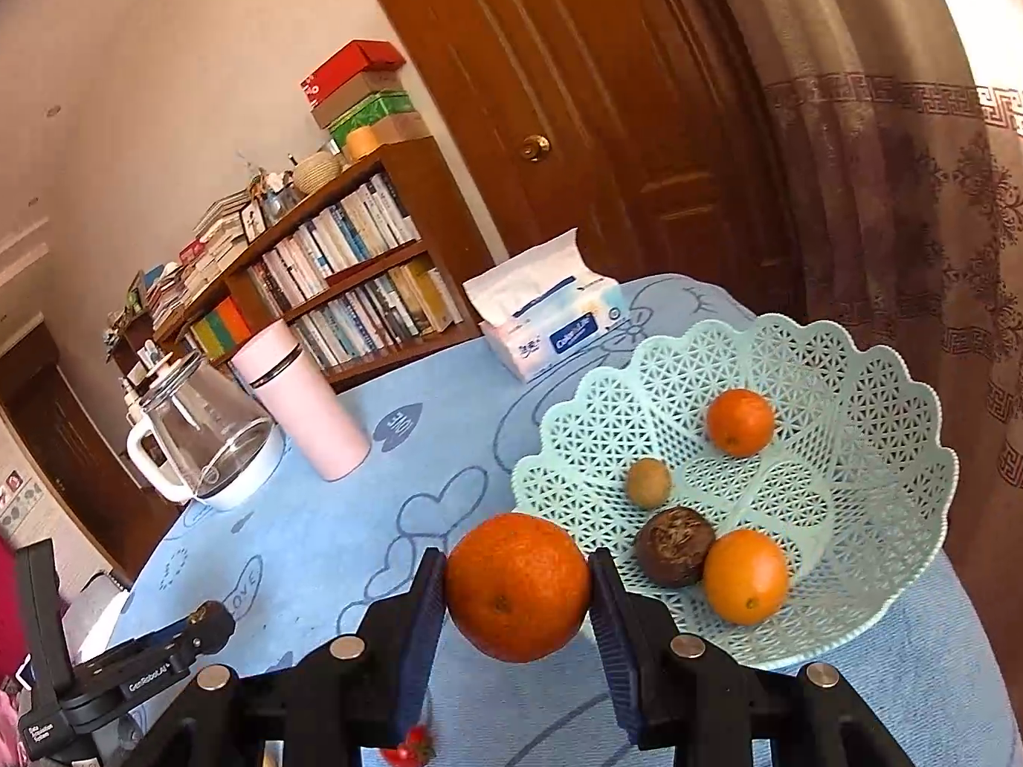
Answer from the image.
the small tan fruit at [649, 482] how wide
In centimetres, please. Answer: 2.6
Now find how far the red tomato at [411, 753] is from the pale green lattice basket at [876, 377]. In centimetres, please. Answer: 29.6
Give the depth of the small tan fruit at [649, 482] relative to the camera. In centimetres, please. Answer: 23.9
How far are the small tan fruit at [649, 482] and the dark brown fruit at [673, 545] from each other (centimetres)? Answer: 4.8
